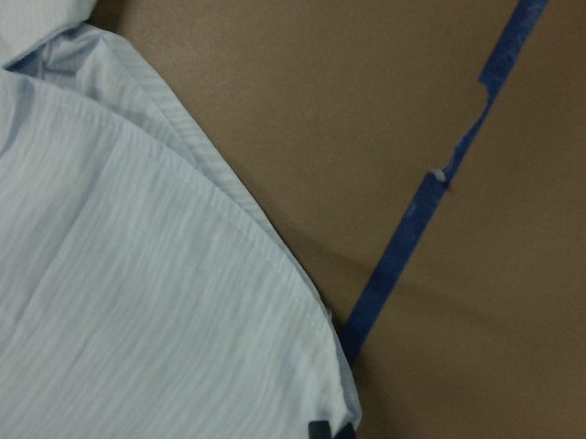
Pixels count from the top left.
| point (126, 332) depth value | 7 inches |
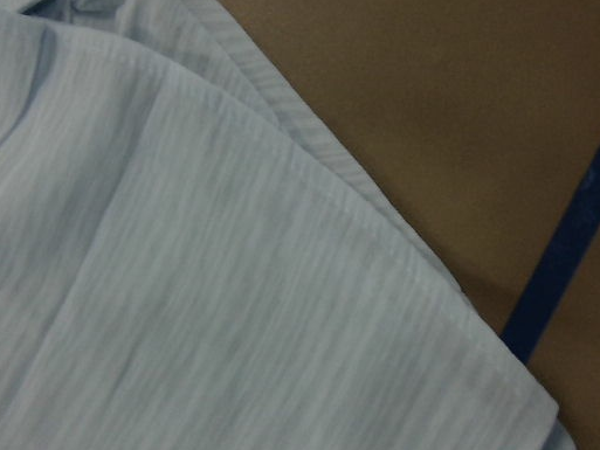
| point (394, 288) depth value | 6 inches |
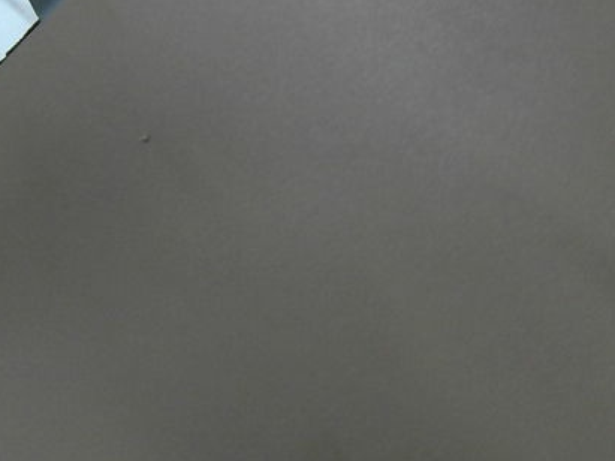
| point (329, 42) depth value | 10 inches |
